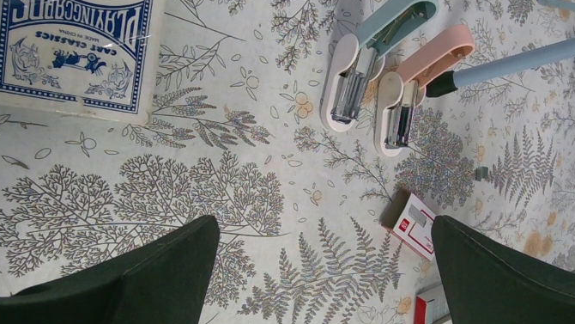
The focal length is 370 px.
Could you estimate how far the playing card box at x=74, y=13 is from the fingertips of the gripper, in metres? Digits only. 0.144
